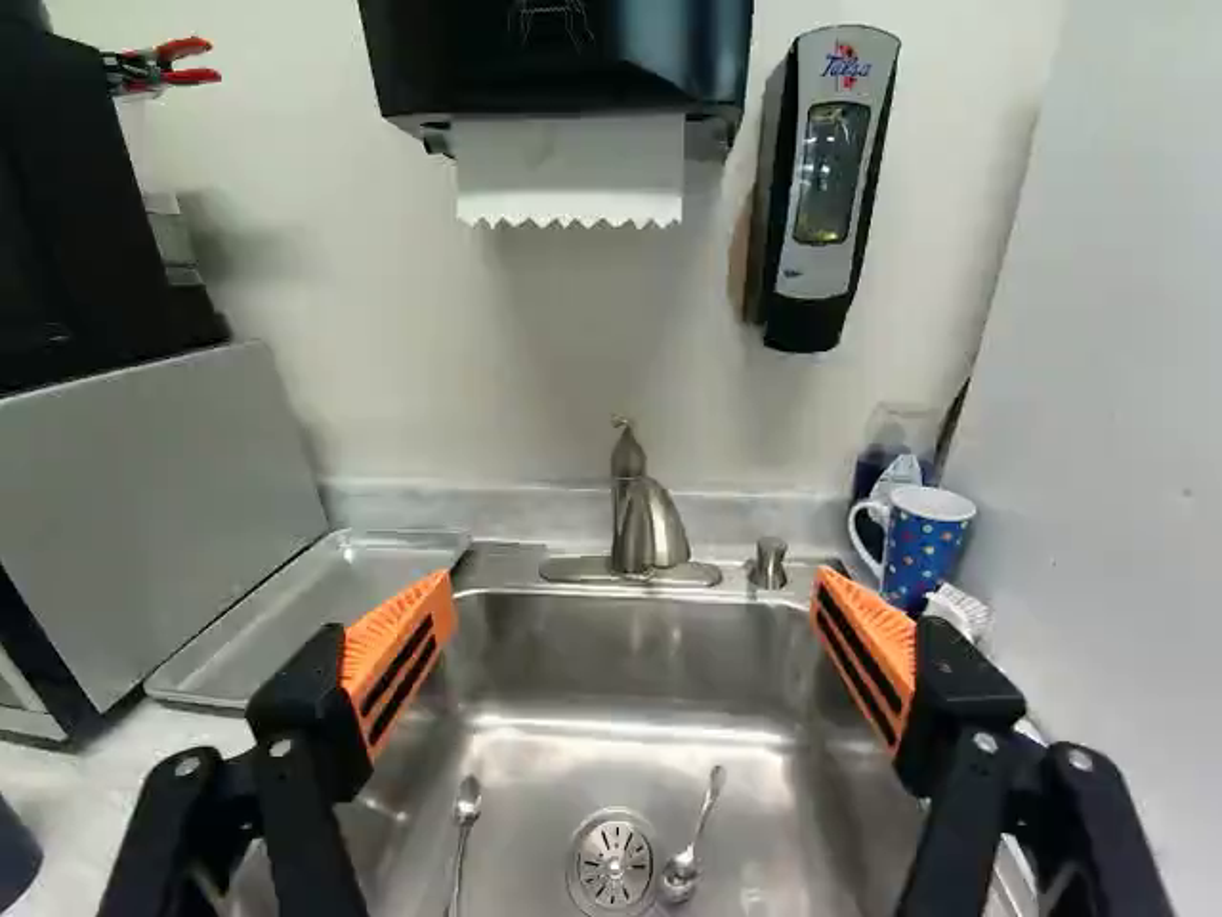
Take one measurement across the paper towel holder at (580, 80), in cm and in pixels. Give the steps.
Physical span ≈ 28.7 cm
Endpoints: (375, 80), (745, 80)
Span in the image = 745 - 375 = 370 px
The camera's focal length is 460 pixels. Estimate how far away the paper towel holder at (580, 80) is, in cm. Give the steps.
Distance = focal length × physical span / span in the image = 460 × 28.7 / 370 = 35.7 cm
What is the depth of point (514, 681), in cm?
66.6
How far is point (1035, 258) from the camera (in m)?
0.458
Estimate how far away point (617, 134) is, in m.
0.378
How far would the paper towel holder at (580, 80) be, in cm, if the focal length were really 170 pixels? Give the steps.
Distance = focal length × physical span / span in the image = 170 × 28.7 / 370 = 13.2 cm
